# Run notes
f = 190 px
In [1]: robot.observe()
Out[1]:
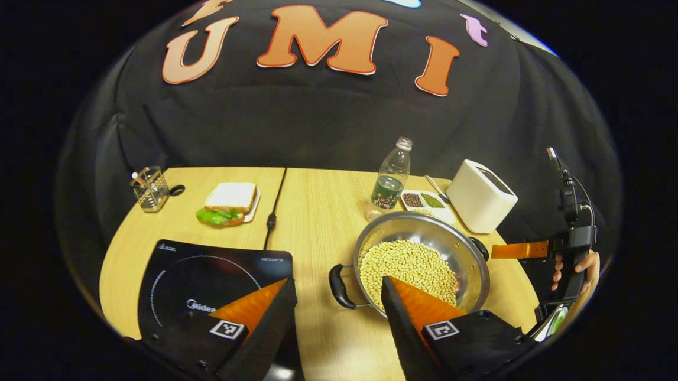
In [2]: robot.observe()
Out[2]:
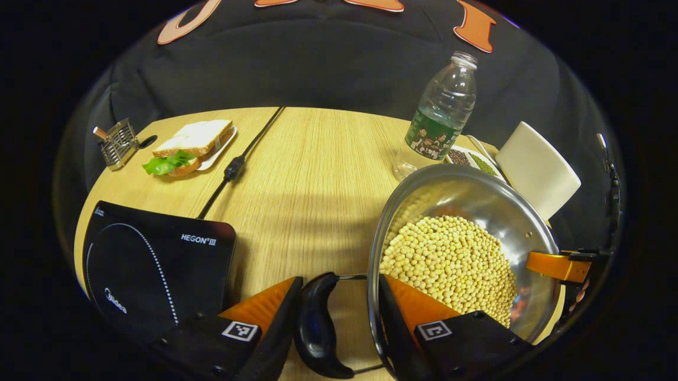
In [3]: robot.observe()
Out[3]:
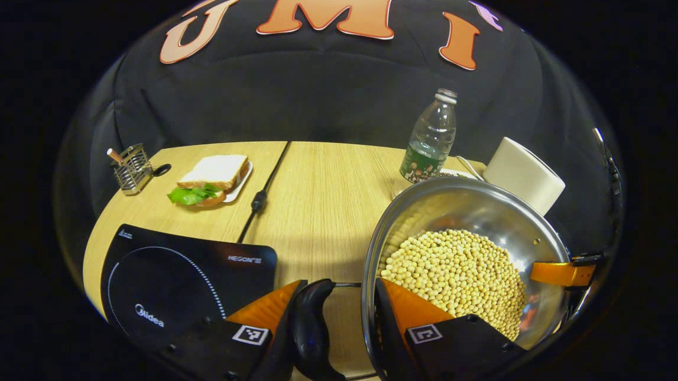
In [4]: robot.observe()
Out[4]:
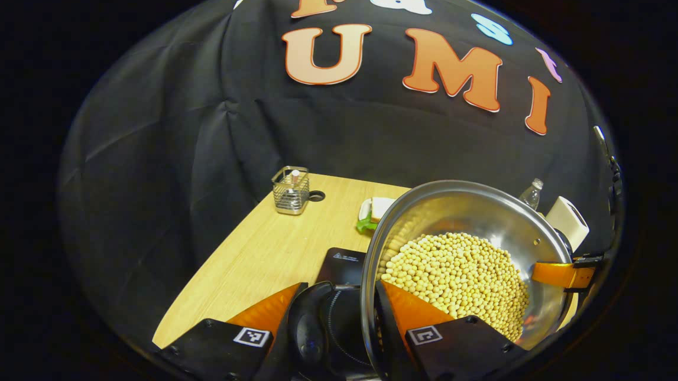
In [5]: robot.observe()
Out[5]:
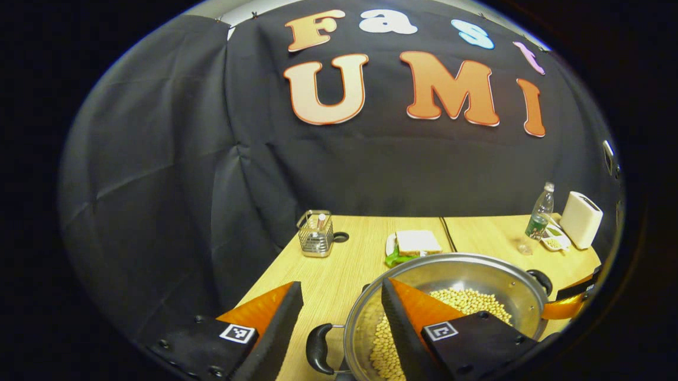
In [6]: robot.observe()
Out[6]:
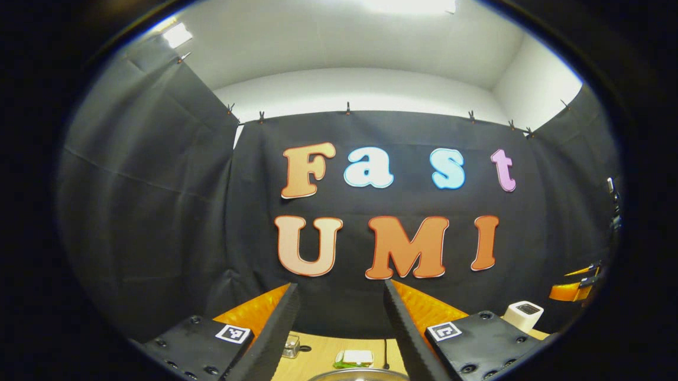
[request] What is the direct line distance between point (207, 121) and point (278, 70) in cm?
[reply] Point (207, 121) and point (278, 70) sit about 187.1 centimetres from each other.
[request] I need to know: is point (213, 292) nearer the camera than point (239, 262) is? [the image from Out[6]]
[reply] yes
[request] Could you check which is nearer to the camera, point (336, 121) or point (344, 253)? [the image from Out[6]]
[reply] Checking point (336, 121) against point (344, 253), the one with less depth is point (344, 253).
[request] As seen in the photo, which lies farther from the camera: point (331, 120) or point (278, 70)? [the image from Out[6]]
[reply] Depth comparison of point (331, 120) and point (278, 70): the farther is point (278, 70).
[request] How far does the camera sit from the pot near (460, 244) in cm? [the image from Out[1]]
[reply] The distance between the lens and the pot near (460, 244) is 31.2 centimetres.
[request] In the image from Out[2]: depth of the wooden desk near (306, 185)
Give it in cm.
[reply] The distance between the lens and the wooden desk near (306, 185) is 23.3 centimetres.
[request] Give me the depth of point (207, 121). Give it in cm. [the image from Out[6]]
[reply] Seen from the camera, point (207, 121) lies at a depth of 67.3 centimetres.
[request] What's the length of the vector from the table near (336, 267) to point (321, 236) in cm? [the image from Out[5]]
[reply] The table near (336, 267) and point (321, 236) are 8.9 centimetres apart.
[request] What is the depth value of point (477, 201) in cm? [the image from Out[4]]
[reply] The camera sees point (477, 201) at a depth of 19.6 centimetres.
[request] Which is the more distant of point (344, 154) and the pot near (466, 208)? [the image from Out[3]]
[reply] Of the two, point (344, 154) and the pot near (466, 208), the farther is point (344, 154).
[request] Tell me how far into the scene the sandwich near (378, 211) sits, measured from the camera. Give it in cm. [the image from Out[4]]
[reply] Along the camera's viewing axis, the sandwich near (378, 211) is 41.3 centimetres out.
